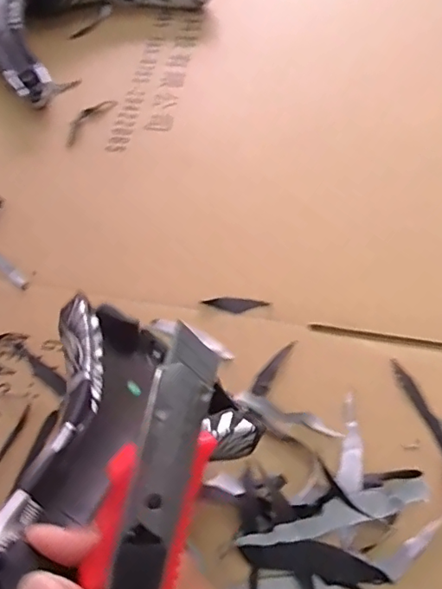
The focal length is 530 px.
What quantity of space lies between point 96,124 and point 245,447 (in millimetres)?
414

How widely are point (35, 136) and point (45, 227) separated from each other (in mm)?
121

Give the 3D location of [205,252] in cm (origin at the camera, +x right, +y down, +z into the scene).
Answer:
(-1.9, -4.5, 58.1)

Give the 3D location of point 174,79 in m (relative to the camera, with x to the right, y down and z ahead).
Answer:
(-0.056, -0.251, 0.616)

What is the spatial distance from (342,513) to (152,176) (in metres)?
0.372

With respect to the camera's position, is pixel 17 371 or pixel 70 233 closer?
pixel 17 371

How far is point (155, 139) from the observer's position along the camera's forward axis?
56.4cm

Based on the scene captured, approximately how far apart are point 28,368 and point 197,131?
1.040 ft

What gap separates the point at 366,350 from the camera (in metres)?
0.435

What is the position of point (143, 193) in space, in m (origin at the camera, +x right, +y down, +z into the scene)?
(-0.085, -0.108, 0.560)

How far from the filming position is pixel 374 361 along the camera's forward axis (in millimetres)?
430

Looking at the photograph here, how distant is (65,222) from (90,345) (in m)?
0.275

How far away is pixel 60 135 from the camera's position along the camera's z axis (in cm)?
56.0

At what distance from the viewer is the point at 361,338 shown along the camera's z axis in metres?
0.442

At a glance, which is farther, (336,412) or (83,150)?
(83,150)

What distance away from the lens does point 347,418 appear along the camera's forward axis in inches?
15.95

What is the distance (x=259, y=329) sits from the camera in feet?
1.458

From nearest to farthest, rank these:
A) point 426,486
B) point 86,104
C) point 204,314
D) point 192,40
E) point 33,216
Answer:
point 426,486 < point 204,314 < point 33,216 < point 86,104 < point 192,40

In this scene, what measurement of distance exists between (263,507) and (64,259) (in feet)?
0.958

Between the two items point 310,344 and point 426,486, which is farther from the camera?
point 310,344

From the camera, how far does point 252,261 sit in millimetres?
588

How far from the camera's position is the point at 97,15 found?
66.9cm

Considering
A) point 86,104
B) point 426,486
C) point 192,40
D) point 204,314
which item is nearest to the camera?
point 426,486
